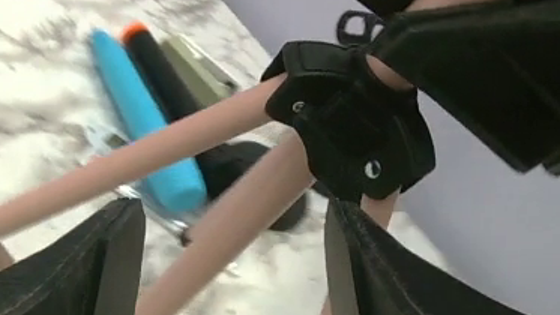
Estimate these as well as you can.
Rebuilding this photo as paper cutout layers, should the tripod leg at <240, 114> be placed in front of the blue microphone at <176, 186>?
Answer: yes
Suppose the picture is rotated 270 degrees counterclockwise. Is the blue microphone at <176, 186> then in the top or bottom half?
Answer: top
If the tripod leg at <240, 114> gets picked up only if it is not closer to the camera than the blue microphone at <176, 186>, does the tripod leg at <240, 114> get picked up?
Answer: no
